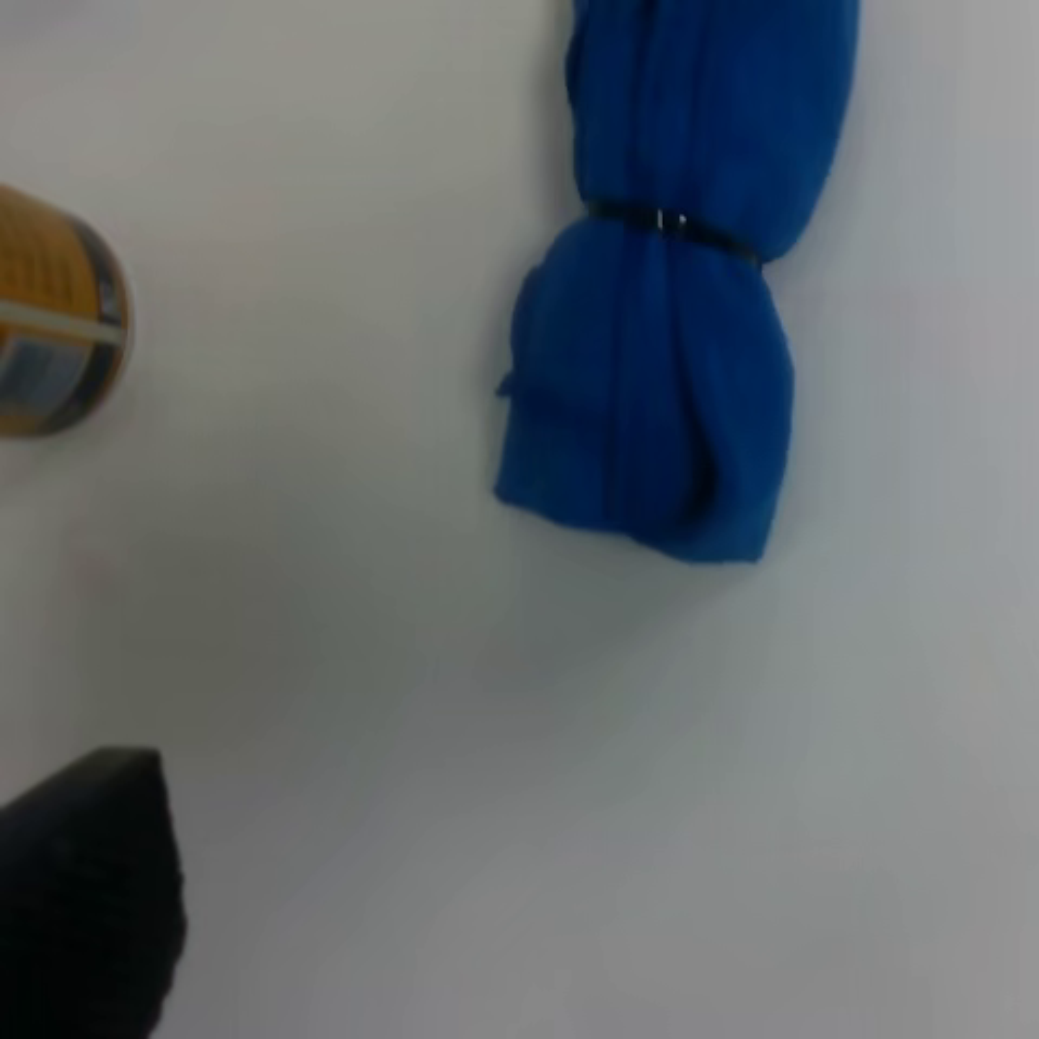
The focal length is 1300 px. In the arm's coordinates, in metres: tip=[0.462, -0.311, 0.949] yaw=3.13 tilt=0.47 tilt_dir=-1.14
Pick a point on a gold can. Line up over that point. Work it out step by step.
Gold can: at (66, 293)
Where the gripper would land: (886, 673)
Gap right in the image ≈ -0.201 m
Gap up in the image ≈ 0.097 m
Image right, in the arm's axes = (cos(yaw), sin(yaw)) = (cos(3.13), sin(3.13)) = (-1.000, 0.012)
Image up, in the arm's axes = (-sin(yaw), cos(yaw)) = (-0.012, -1.000)
Move = gap right · image right + gap up · image up = -0.201 · (-1.000, 0.012) + 0.097 · (-0.012, -1.000) = (0.200, -0.099) m
New position = tip + move = (0.462, -0.311) + (0.200, -0.099) = (0.662, -0.410) m
Length of the move = √(0.200² + (-0.099)²) = 0.223 m
Lined up to begin with (within 0.02 m)? 0.223 ≥ 0.02, so no
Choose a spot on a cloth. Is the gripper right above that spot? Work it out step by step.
Cloth: at (646, 388)
Where the gripper would land: (886, 673)
Gap right in the image ≈ -0.049 m
Gap up in the image ≈ 0.067 m
Image right, in the arm's axes = (cos(yaw), sin(yaw)) = (cos(3.13), sin(3.13)) = (-1.000, 0.012)
Image up, in the arm's axes = (-sin(yaw), cos(yaw)) = (-0.012, -1.000)
Move = gap right · image right + gap up · image up = -0.049 · (-1.000, 0.012) + 0.067 · (-0.012, -1.000) = (0.048, -0.068) m
New position = tip + move = (0.462, -0.311) + (0.048, -0.068) = (0.510, -0.379) m
Length of the move = √(0.048² + (-0.068)²) = 0.083 m
Lined up (within 0.02 m)? 0.083 ≥ 0.02, so no
